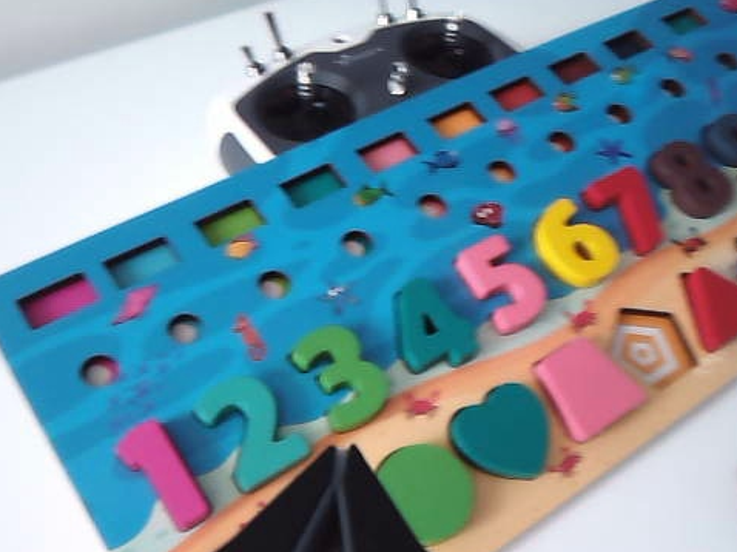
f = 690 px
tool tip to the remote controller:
269 millimetres
